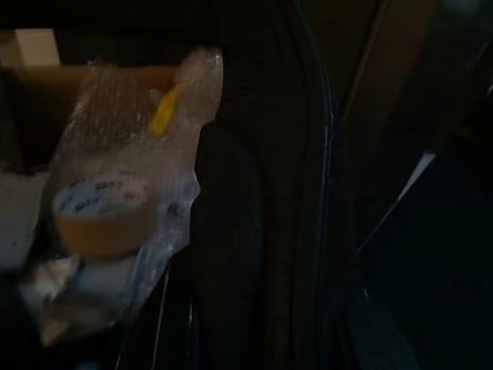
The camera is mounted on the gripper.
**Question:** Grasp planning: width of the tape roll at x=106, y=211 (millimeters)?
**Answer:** about 67 millimeters

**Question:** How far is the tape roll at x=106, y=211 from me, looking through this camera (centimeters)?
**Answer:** about 28.4 centimeters

